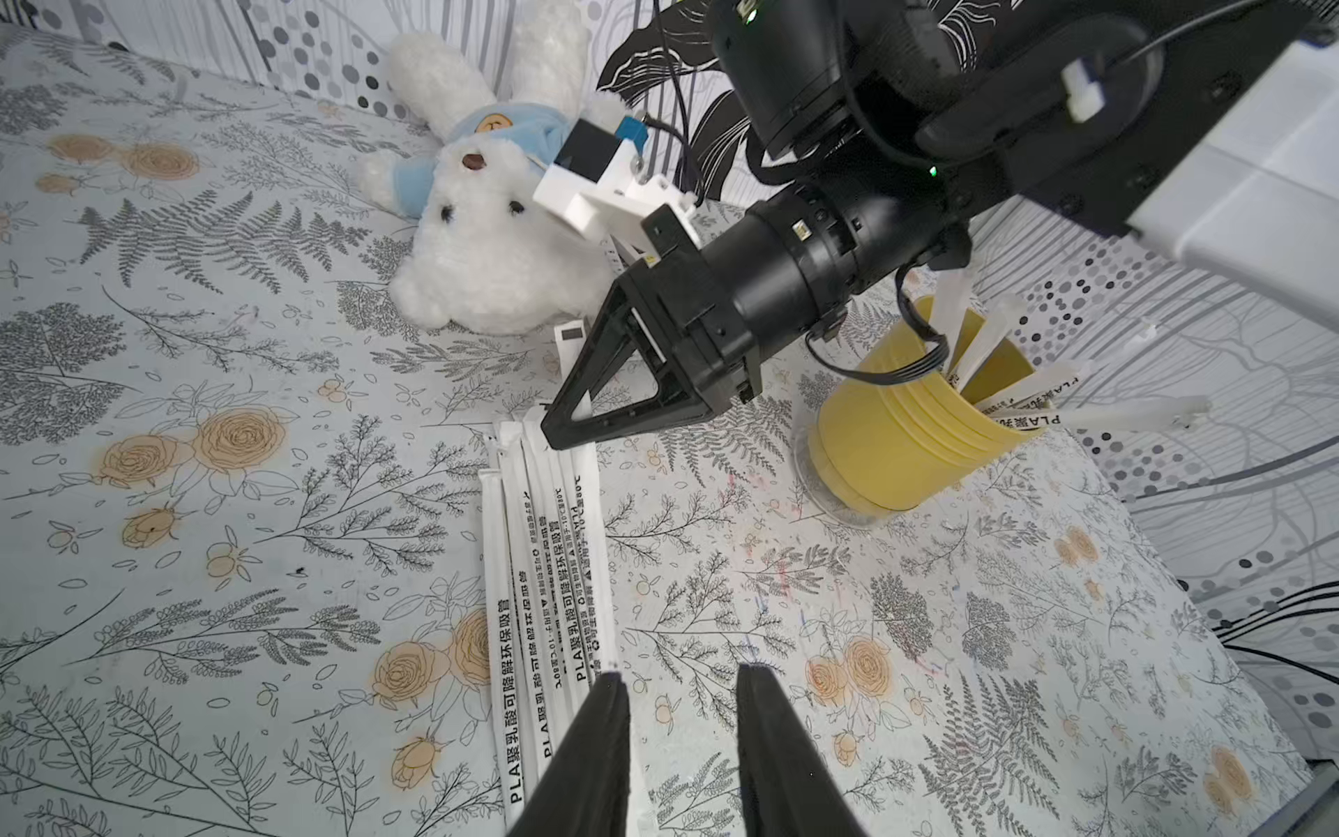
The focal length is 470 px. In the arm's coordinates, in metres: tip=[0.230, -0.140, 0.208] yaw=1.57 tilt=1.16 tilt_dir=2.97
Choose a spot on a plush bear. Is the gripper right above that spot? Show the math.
Plush bear: at (499, 268)
Where the gripper would land: (538, 761)
Error right in the image ≈ -0.079 m
Error up in the image ≈ 0.248 m
Image right, in the arm's axes = (cos(yaw), sin(yaw)) = (cos(1.57), sin(1.57)) = (0.001, 1.000)
Image up, in the arm's axes = (-sin(yaw), cos(yaw)) = (-1.000, 0.001)
Move = error right × image right + error up × image up = -0.079 × (0.001, 1.000) + 0.248 × (-1.000, 0.001) = (-0.248, -0.079) m
Goal = tip + move = (0.230, -0.140) + (-0.248, -0.079) = (-0.018, -0.219) m
Length of the move = √((-0.248)² + (-0.079)²) = 0.260 m
Lined up (within 0.02 m)? 0.260 ≥ 0.02, so no
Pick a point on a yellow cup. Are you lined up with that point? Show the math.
Yellow cup: at (895, 440)
Where the gripper would land: (538, 761)
Error right in the image ≈ 0.188 m
Error up in the image ≈ 0.162 m
Image right, in the arm's axes = (cos(yaw), sin(yaw)) = (cos(1.57), sin(1.57)) = (0.001, 1.000)
Image up, in the arm's axes = (-sin(yaw), cos(yaw)) = (-1.000, 0.001)
Move = error right × image right + error up × image up = 0.188 × (0.001, 1.000) + 0.162 × (-1.000, 0.001) = (-0.162, 0.188) m
Goal = tip + move = (0.230, -0.140) + (-0.162, 0.188) = (0.068, 0.048) m
Length of the move = √((-0.162)² + 0.188²) = 0.248 m
Lined up (within 0.02 m)? 0.248 ≥ 0.02, so no
